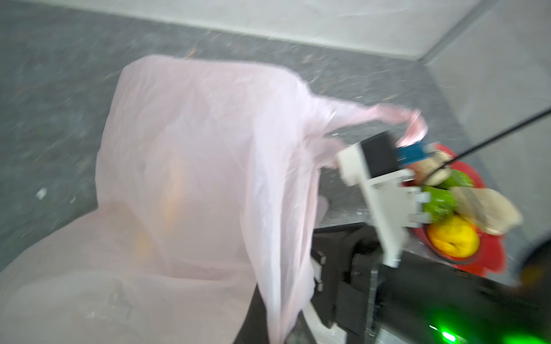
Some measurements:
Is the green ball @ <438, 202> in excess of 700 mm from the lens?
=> No
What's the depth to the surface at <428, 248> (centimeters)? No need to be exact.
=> 39 cm
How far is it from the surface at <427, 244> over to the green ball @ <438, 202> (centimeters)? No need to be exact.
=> 8 cm
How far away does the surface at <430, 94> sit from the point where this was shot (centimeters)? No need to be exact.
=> 62 cm
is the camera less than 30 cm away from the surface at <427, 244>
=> No
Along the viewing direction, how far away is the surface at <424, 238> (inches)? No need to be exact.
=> 15 in
